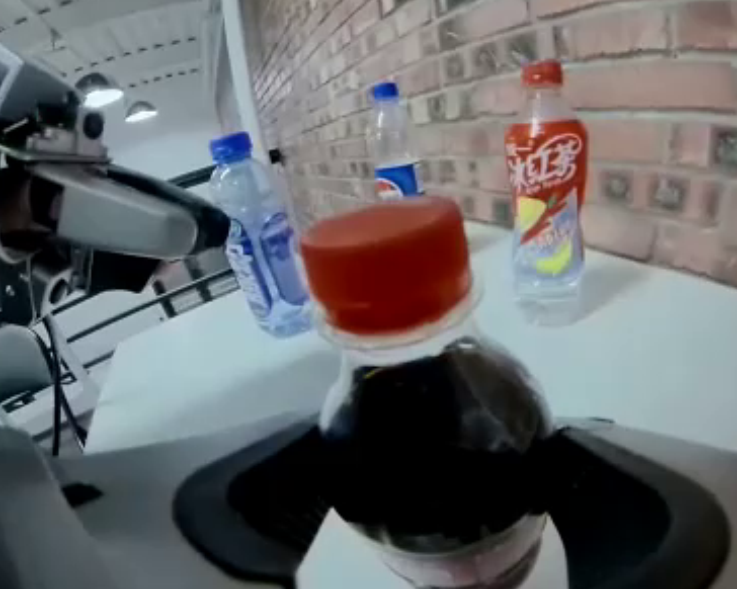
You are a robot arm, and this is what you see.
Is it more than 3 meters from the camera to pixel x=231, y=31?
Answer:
no
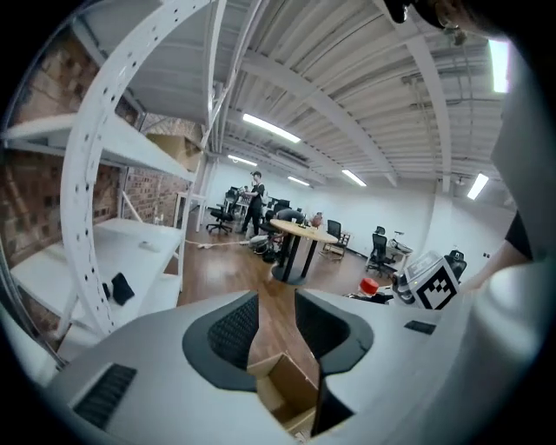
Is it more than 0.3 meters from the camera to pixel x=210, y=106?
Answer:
yes
